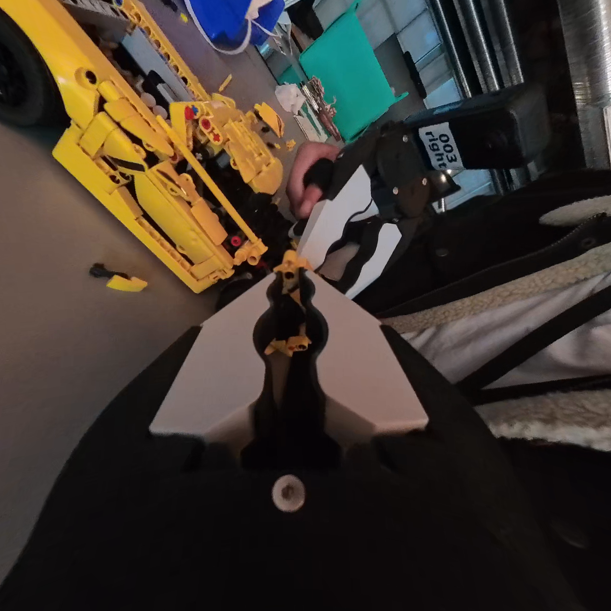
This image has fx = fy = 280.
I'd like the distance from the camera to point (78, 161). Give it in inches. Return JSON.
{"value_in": 5.4}
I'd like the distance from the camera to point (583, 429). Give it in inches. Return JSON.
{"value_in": 6.5}
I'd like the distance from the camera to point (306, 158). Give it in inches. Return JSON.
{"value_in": 8.8}
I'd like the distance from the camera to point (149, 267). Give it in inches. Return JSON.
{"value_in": 6.4}
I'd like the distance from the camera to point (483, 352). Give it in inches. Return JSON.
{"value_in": 10.8}
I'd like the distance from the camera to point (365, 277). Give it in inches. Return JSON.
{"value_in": 8.3}
